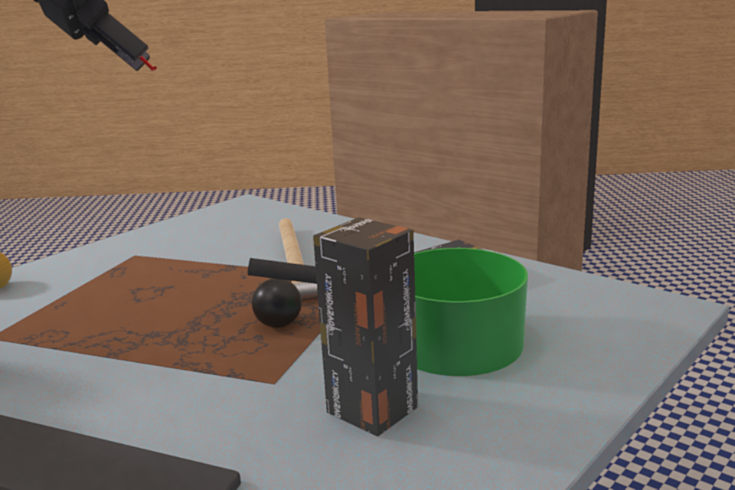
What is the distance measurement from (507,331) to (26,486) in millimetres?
517

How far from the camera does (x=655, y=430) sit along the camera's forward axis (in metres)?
2.009

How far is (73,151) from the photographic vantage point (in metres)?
4.479

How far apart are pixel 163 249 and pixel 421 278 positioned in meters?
0.544

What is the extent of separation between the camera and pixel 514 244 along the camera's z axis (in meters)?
2.080

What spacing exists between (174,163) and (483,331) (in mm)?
3959

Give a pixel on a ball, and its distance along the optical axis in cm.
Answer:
[276,302], 93.3 cm

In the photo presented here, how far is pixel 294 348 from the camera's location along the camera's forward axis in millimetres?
913

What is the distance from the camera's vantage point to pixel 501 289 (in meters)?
0.938

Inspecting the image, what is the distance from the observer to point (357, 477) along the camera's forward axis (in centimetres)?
67.4

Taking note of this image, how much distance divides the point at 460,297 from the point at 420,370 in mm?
160

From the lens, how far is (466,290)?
3.181ft

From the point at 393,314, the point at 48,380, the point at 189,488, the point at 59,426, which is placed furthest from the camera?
the point at 48,380

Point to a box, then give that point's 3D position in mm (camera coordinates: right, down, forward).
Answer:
(367, 322), at (0, 74, 690)

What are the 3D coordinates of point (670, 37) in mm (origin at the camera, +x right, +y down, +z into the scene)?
(1753, -1199, 4191)

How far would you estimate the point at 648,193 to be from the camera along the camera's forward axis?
13.377ft

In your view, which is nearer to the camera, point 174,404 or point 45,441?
point 45,441

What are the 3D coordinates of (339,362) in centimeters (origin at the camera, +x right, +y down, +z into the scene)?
(-2.8, 11.9, 73.6)
